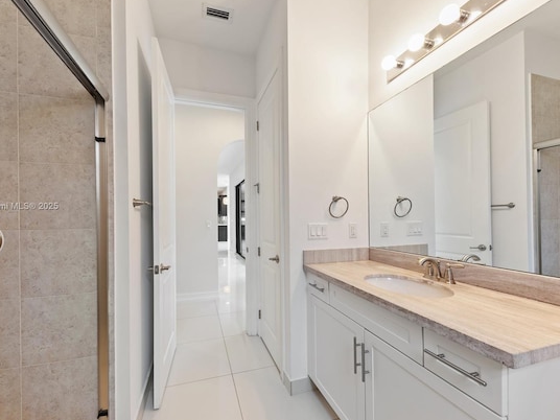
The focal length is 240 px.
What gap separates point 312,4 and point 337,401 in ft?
8.16

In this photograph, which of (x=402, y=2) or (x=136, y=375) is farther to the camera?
(x=402, y=2)

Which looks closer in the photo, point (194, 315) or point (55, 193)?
point (55, 193)

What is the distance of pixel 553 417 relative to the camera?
2.44ft

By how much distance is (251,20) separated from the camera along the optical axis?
202 centimetres

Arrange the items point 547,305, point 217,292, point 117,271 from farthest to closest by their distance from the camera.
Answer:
point 217,292 → point 117,271 → point 547,305

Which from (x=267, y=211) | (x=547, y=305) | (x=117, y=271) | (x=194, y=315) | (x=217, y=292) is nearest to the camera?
(x=547, y=305)

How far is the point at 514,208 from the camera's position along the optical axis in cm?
119

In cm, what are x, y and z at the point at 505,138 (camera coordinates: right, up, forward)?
(102, 33, 121)

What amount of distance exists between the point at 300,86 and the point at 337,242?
1.13 m

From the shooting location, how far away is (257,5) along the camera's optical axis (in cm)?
187

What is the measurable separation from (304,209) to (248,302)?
1.32 m

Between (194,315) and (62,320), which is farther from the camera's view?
(194,315)

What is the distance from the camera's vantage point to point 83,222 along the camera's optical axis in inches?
44.5

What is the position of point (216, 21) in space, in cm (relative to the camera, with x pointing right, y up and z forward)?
(-55, 159, 199)

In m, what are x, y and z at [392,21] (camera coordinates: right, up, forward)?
(0.75, 1.29, 1.73)

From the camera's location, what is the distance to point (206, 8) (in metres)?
1.85

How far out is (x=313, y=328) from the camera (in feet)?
5.31

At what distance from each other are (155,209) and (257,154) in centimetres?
121

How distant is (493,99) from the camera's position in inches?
49.3

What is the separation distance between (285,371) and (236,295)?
208cm

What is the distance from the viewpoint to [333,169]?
5.91 ft

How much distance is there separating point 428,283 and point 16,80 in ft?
7.48
